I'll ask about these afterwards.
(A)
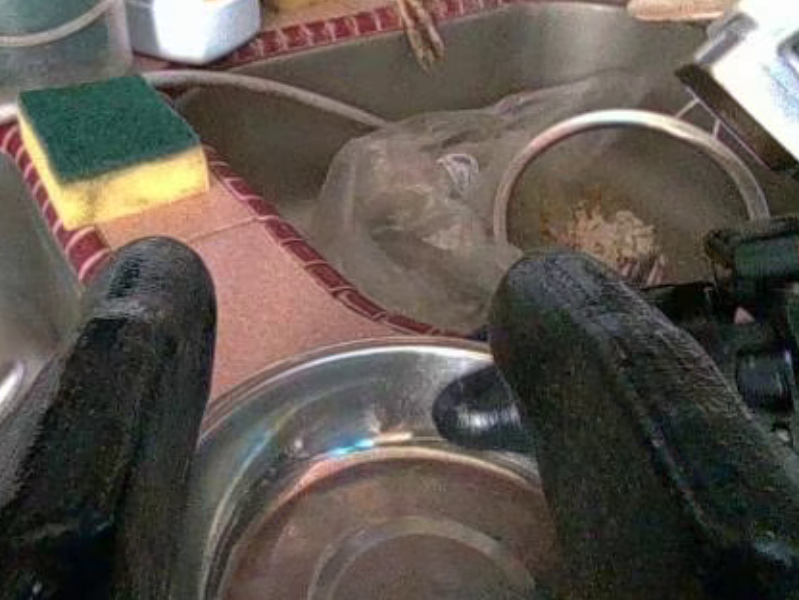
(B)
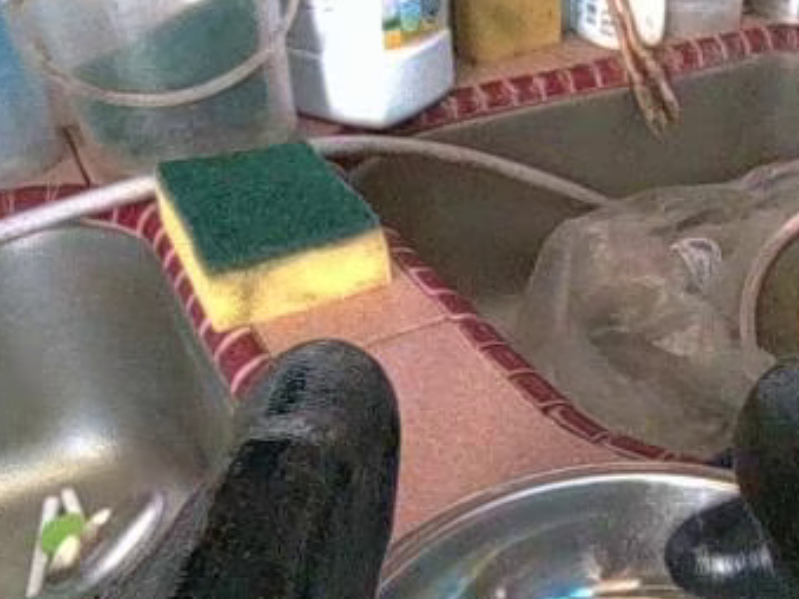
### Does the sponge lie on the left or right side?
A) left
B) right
A) left

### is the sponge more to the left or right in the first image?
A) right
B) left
B) left

